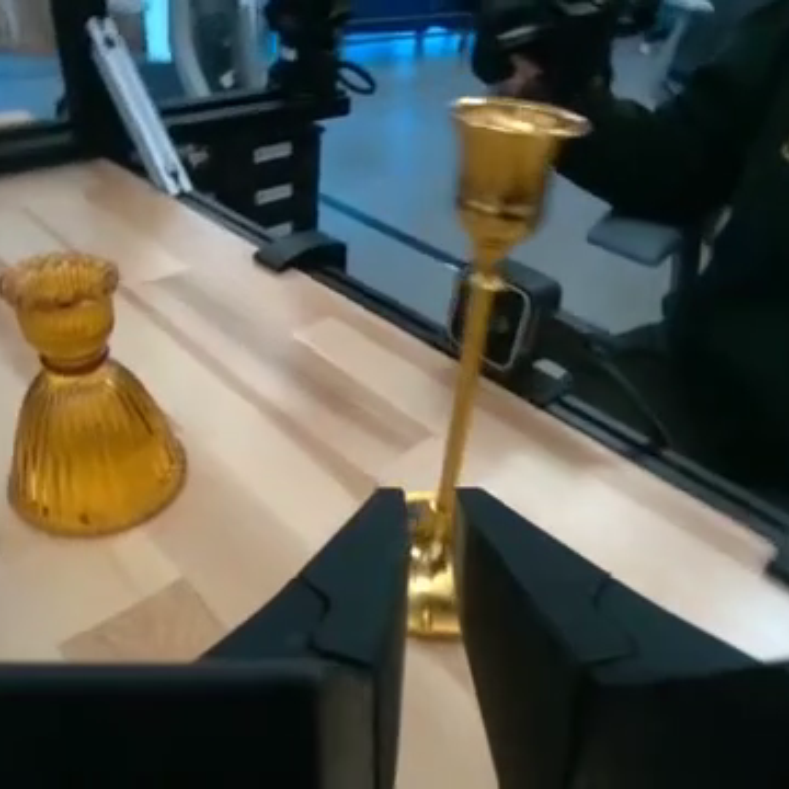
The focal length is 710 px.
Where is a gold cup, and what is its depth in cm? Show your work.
Location: (97, 452)
Opposite edges: (85, 256), (100, 534)
Span in the image = √((100 - 85)² + (534 - 256)²) = 278 px
Real span ≈ 11.0 cm
Depth = focal length · real span / span in the image = 710 · 11.0 / 278 = 28.1 cm
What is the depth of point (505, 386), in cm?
38.5
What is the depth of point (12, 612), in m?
0.26
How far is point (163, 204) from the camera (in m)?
0.59
